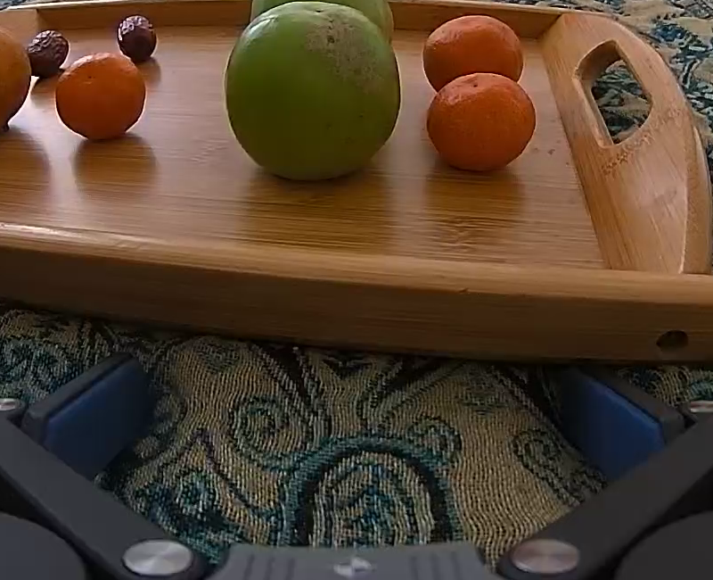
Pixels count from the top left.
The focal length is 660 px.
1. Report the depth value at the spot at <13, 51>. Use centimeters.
23.0 centimeters
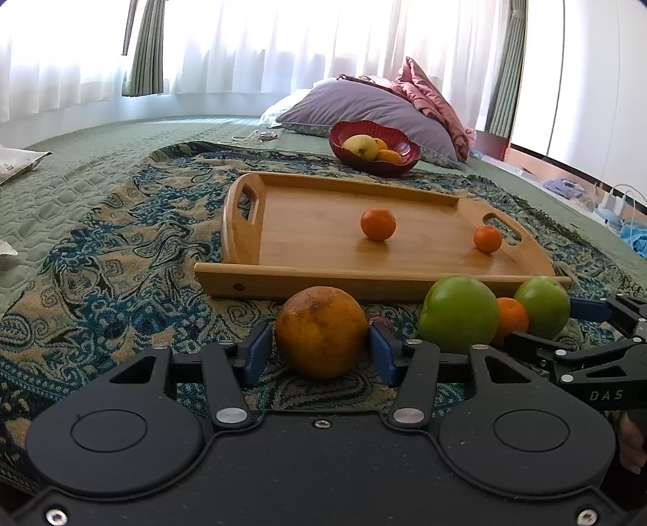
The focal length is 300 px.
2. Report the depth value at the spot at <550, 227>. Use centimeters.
50.2 centimeters
